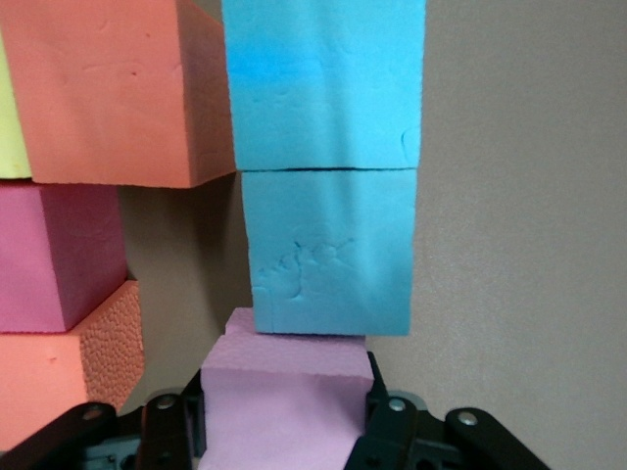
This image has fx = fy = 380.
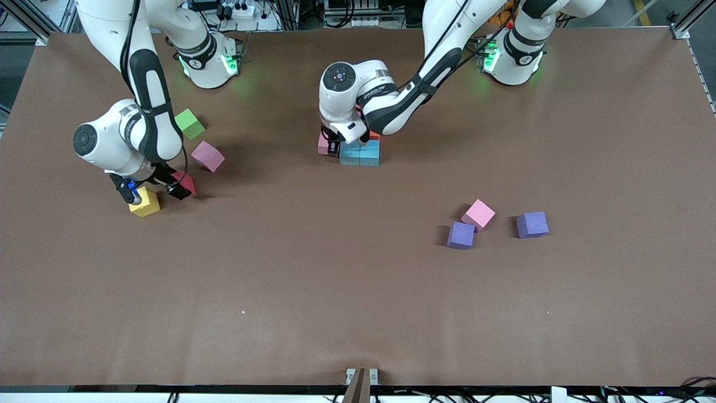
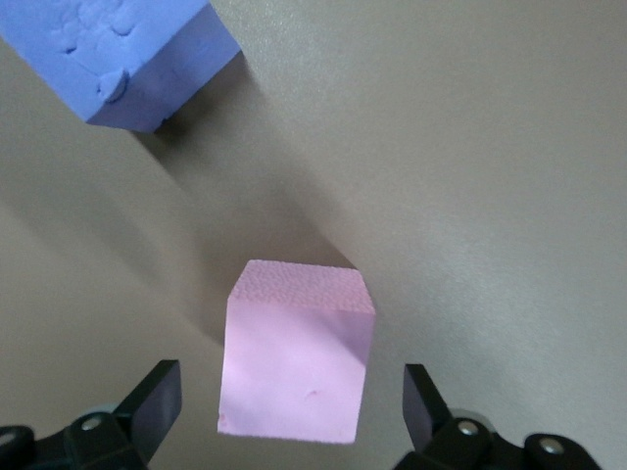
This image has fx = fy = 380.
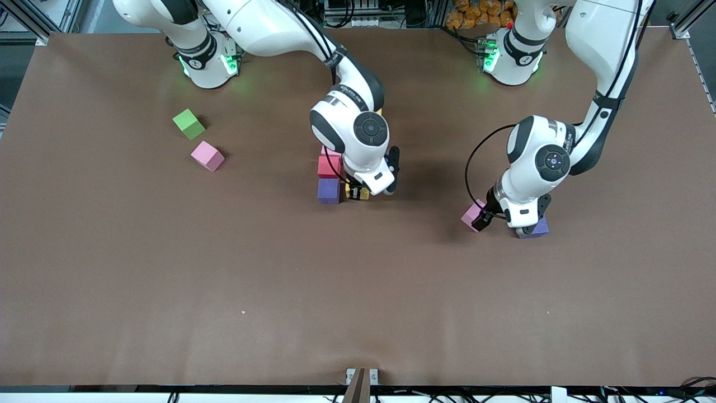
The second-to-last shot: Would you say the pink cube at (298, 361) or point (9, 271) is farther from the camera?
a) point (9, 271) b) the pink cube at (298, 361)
a) point (9, 271)
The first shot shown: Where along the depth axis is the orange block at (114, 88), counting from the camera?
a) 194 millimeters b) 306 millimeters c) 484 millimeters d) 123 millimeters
d) 123 millimeters
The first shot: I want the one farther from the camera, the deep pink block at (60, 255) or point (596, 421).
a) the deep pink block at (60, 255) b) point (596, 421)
b) point (596, 421)
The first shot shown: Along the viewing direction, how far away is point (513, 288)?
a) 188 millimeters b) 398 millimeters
a) 188 millimeters
